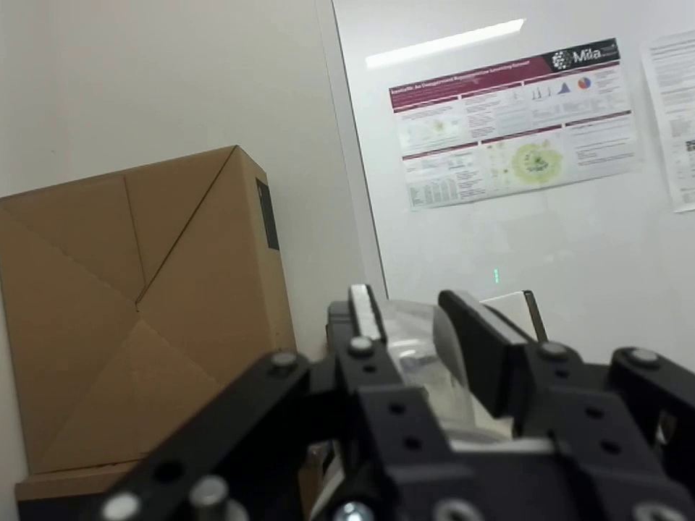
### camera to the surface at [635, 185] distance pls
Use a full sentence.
Looking through the camera, the surface at [635, 185] is about 245.2 cm away.

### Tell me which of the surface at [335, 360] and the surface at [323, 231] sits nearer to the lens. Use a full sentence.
Checking the surface at [335, 360] against the surface at [323, 231], the one with less depth is the surface at [335, 360].

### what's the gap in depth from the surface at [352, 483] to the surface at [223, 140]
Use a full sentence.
Compared with the surface at [352, 483], the surface at [223, 140] is farther from the lens by 110.5 cm.

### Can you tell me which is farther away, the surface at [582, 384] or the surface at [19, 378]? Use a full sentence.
Of the surface at [582, 384] and the surface at [19, 378], the camera is farther from the surface at [19, 378].

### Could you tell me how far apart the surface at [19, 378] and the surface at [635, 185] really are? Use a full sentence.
In the real scene, the surface at [19, 378] and the surface at [635, 185] are separated by 247.2 cm, point to point.

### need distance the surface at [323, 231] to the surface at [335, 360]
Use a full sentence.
The direct distance between the surface at [323, 231] and the surface at [335, 360] works out to 104.7 cm.

